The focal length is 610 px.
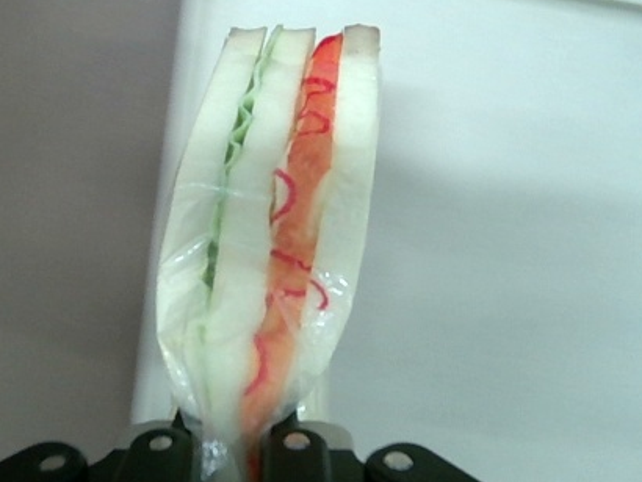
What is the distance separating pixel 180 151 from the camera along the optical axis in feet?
0.902

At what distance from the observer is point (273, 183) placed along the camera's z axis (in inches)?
5.63

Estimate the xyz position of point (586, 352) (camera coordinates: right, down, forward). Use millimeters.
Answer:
(128, 54, 304)

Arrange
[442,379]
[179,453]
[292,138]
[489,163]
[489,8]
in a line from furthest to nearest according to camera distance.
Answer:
[442,379]
[489,163]
[489,8]
[292,138]
[179,453]

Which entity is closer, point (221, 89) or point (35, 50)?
point (221, 89)

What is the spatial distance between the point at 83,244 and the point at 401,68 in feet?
0.564

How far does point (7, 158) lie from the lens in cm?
27.8

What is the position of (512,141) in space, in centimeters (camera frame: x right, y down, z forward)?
(8.5, -4.5, 27.3)

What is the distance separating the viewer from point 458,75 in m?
0.264

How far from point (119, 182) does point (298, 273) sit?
176 mm

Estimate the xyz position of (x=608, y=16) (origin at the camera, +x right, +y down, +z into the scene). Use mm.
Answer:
(122, -96, 257)

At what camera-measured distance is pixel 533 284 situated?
29.4 centimetres

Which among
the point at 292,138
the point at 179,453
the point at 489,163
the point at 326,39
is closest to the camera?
the point at 179,453

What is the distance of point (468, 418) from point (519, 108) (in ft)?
0.510

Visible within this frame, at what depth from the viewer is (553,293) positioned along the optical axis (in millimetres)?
295

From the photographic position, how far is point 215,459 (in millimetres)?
122

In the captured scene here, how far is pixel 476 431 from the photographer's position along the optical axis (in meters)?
0.318

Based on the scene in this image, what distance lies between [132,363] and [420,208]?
0.164 metres

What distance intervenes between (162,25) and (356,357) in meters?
0.182

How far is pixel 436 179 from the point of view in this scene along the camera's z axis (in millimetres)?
279

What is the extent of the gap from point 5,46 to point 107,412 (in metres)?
0.189

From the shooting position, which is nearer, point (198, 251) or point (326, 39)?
point (198, 251)

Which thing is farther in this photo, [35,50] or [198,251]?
[35,50]
